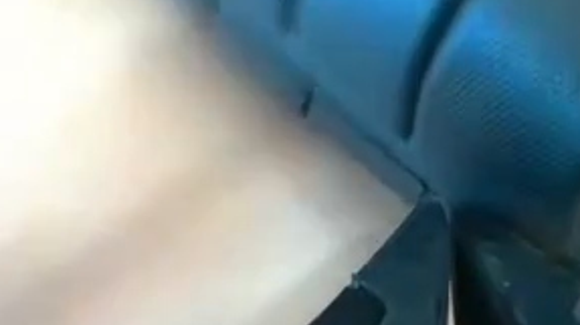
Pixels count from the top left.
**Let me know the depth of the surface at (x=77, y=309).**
Approximately 120 millimetres.

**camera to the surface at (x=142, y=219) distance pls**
About 127 millimetres.

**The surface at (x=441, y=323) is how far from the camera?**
It's 67 millimetres away.

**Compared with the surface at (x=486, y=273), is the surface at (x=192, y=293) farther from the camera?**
yes

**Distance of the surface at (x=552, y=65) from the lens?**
The depth is 95 millimetres.

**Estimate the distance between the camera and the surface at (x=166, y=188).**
129 millimetres.

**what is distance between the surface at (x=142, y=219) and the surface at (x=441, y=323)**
About 73 millimetres, straight-line.

